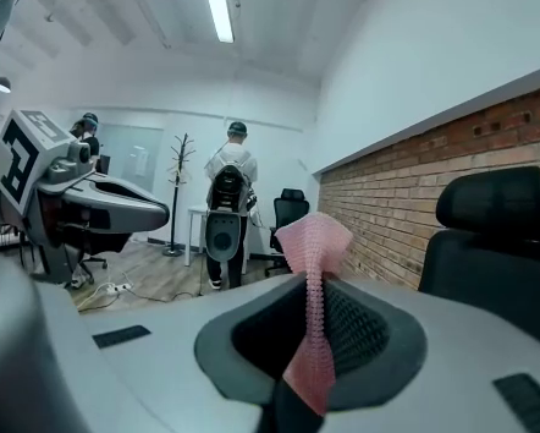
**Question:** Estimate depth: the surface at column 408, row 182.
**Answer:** Approximately 77.7 cm

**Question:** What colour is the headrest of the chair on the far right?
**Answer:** Black.

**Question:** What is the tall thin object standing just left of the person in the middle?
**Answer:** It is a coat rack.

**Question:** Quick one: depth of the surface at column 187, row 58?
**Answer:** Approximately 253.4 cm

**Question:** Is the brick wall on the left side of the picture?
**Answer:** No, it's on the right.

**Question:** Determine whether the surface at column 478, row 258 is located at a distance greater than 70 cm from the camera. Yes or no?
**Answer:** No

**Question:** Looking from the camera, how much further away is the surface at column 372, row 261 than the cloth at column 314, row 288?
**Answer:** Approximately 100.0 cm

